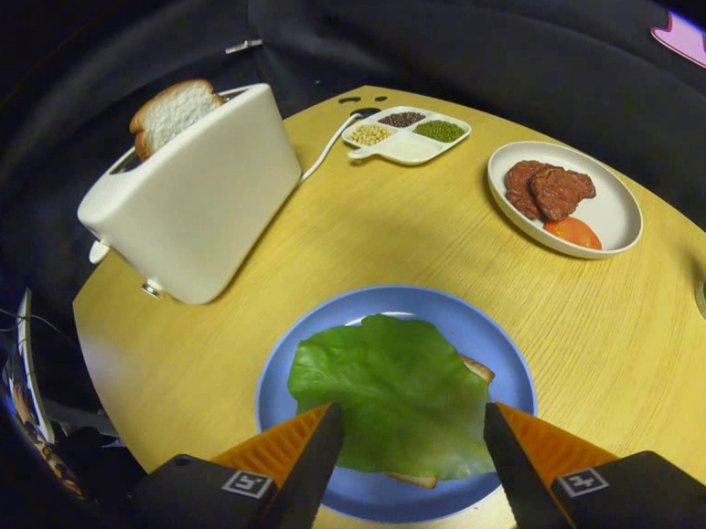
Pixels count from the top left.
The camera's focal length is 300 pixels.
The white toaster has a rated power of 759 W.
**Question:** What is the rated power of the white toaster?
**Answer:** The rated power of the white toaster is 759 W.

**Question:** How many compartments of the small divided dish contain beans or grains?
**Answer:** Three compartments of the divided dish contain beans or grains.

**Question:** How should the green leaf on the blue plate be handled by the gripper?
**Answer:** The leaf should be grasped lightly near its edge and lifted slowly, so that it does not tear and whatever lies beneath it is not disturbed.

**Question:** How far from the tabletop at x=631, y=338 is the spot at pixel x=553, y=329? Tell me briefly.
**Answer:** About 9.2 cm, straight-line.

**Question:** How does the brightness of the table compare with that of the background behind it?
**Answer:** The table is well lit, whereas the background behind it is very dark.

